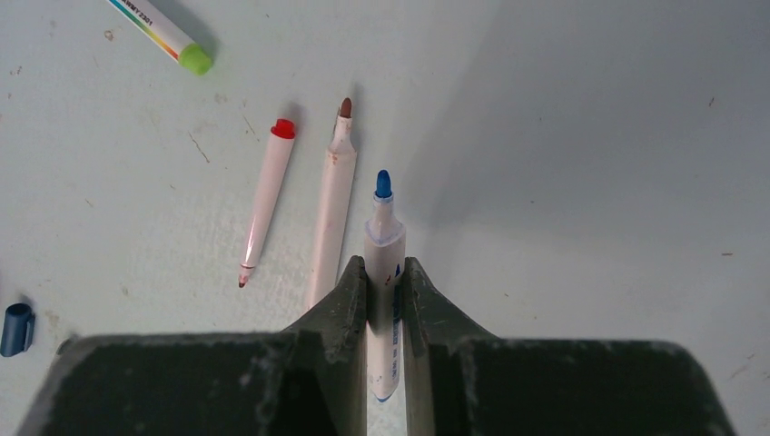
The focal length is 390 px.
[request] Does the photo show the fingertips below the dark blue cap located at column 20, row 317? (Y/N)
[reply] N.
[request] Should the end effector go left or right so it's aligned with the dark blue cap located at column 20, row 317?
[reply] I'm going with left.
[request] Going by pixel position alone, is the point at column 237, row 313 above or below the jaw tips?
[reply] In the frame, the point at column 237, row 313 is below the jaw tips.
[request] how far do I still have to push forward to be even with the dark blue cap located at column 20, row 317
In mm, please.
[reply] That'd be 24 mm.
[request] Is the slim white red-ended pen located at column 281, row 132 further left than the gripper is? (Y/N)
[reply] Y.
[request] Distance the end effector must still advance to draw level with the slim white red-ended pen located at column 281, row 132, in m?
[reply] 0.043 m ahead.
